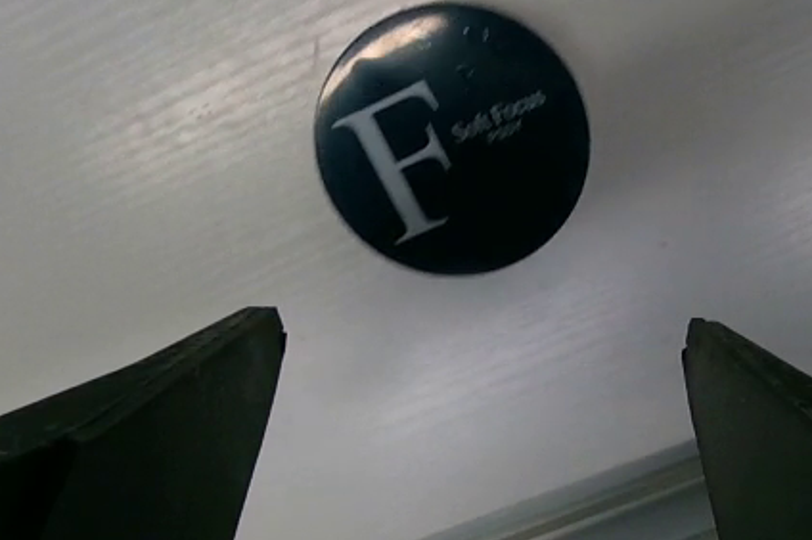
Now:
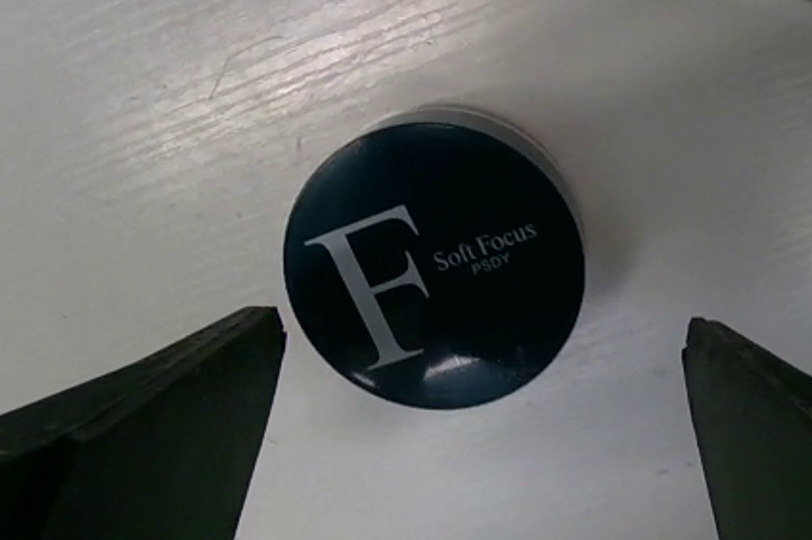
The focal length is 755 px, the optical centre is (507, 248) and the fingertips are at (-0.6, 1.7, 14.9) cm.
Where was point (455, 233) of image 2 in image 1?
[471, 105]
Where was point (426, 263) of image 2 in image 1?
[446, 135]
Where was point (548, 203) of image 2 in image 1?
[554, 71]
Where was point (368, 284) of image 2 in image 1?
[394, 159]
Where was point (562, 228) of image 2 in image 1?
[566, 93]
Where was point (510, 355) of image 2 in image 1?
[525, 218]
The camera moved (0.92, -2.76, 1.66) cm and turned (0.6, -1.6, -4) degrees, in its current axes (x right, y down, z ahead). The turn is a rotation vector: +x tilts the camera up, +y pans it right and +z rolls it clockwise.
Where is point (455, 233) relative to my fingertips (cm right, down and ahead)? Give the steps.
In image 1: (471, 105)
Lens distortion: small
Corrected for the turn = (471, 105) rotated by (-0.6, 1.6, 4) degrees = (502, 112)
Disparity in y = 112 − 233 = -121 px
Pixels from centre = 112 − 248 = -136 px
Depth = (focal length × move down − pixels from centre × move ahead) ÷ disparity = (755 × (-2.76) − (-136) × 1.66) ÷ (-121) = (-2083.8 − (-225.76)) ÷ (-121) = -1858.04 ÷ (-121) = 15.4 cm
Right of the camera = (x − centre x) × depth ÷ focal length = (455 − 507) × 15.4 ÷ 755 = -1.1 cm
Down from the camera = (y − centre y) × depth ÷ focal length = (233 − 248) × 15.4 ÷ 755 = -0.3 cm
From the fingertips = (right, down, depth) − fingertips = (-1.1, -0.3, 15.4) − (-0.6, 1.7, 14.9) = (-0.5, -2.0, 0.5) cm
Would the fingertips close on that exact spot? no
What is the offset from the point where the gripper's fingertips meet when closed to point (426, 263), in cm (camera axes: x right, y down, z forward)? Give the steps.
In image 1: (446, 135)
Lens distortion: small
Corrected for the turn = (446, 135) rotated by (-0.6, 1.6, 4) degrees = (475, 140)
Disparity in y = 140 − 263 = -123 px
Pixels from centre = 140 − 248 = -108 px
Depth = (focal length × move down − pixels from centre × move ahead) ÷ disparity = (755 × (-2.76) − (-108) × 1.66) ÷ (-123) = (-2083.8 − (-179.28)) ÷ (-123) = -1904.52 ÷ (-123) = 15.5 cm
Right of the camera = (x − centre x) × depth ÷ focal length = (426 − 507) × 15.5 ÷ 755 = -1.7 cm
Down from the camera = (y − centre y) × depth ÷ focal length = (263 − 248) × 15.5 ÷ 755 = 0.3 cm
From the fingertips = (right, down, depth) − fingertips = (-1.7, 0.3, 15.5) − (-0.6, 1.7, 14.9) = (-1.1, -1.4, 0.6) cm
Would the fingertips close on that exact spot? maybe
